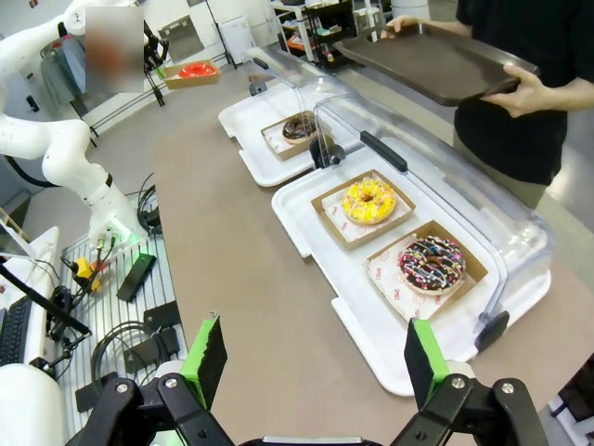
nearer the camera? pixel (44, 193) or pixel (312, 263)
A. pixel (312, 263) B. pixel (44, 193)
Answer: A
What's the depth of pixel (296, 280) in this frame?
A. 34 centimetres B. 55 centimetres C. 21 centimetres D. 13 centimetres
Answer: B
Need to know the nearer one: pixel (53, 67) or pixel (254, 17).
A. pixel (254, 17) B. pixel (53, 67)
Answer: B
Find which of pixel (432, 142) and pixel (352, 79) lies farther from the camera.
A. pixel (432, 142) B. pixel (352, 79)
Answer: B
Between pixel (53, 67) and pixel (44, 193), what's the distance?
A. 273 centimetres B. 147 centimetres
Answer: B
